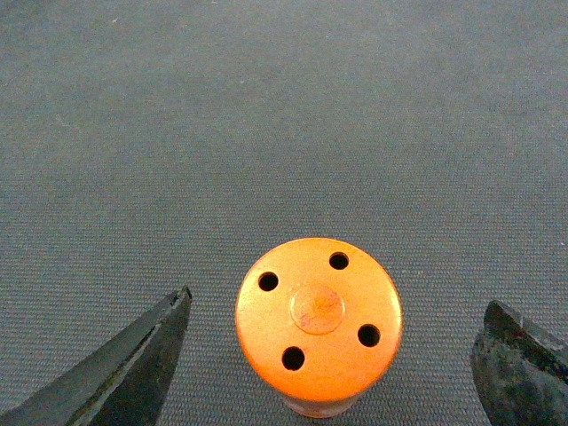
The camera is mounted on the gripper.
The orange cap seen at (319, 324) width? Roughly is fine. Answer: 43 millimetres.
